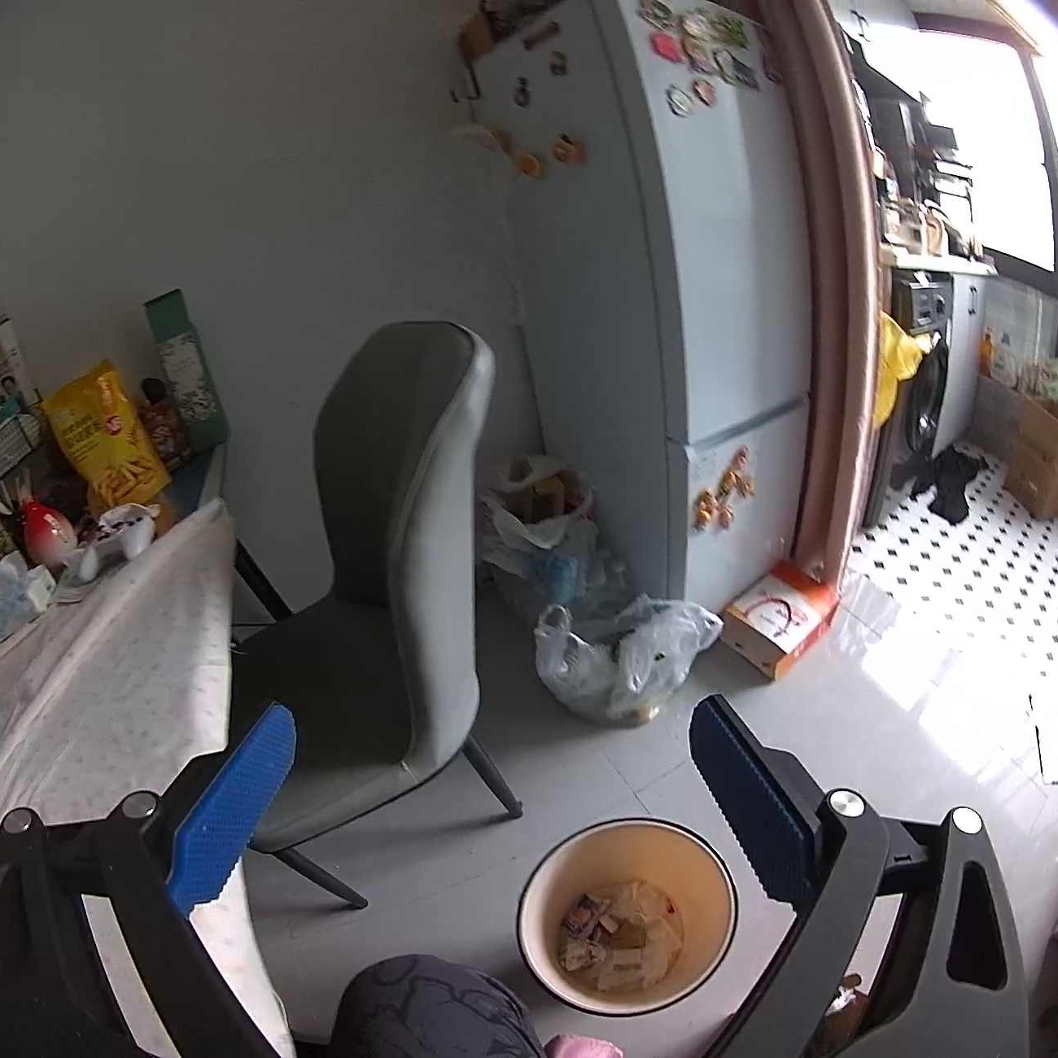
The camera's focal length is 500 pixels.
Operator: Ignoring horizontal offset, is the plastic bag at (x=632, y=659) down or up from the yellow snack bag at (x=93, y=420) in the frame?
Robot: Down
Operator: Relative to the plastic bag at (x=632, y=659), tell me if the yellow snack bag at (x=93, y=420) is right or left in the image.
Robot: Left
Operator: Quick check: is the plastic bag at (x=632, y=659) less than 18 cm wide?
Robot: Nope
